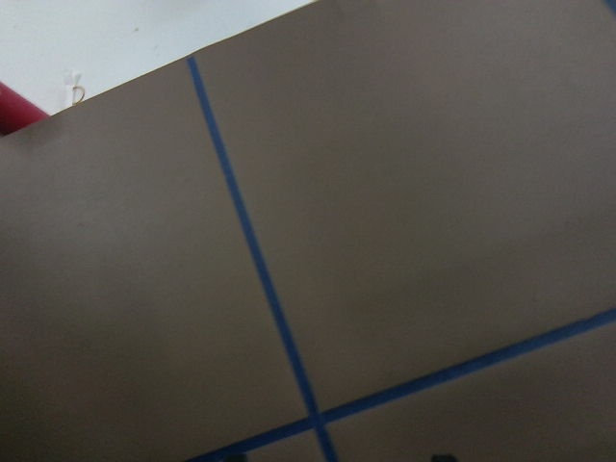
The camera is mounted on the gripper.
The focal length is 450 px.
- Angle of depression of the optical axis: 73°
